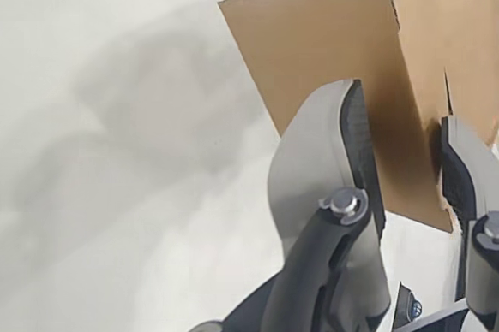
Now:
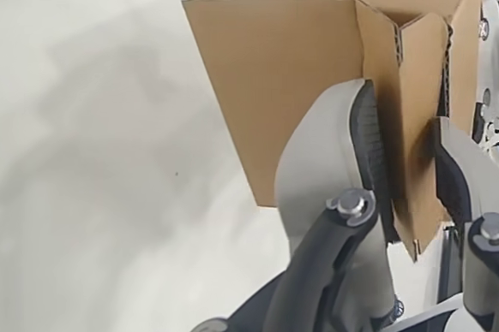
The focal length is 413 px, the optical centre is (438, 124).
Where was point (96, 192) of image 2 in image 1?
[141, 166]
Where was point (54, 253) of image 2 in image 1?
[104, 218]
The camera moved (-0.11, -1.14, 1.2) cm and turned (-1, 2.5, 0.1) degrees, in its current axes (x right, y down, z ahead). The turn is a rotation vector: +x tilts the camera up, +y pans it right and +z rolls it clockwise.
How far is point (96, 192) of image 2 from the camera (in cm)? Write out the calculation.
In image 1: (141, 166)
Lens distortion: too large to triangulate
Depth by eye ≈ 15.6 cm
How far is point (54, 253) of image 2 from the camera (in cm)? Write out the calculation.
In image 1: (104, 218)
Lens distortion: too large to triangulate
Depth by eye ≈ 13.8 cm
